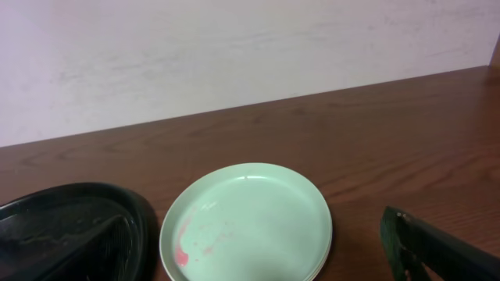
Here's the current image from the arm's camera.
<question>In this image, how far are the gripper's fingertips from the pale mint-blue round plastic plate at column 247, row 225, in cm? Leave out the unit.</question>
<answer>21.5</answer>
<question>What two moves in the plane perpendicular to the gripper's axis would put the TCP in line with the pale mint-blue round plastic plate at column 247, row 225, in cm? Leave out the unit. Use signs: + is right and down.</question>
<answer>-0.2, 14.6</answer>
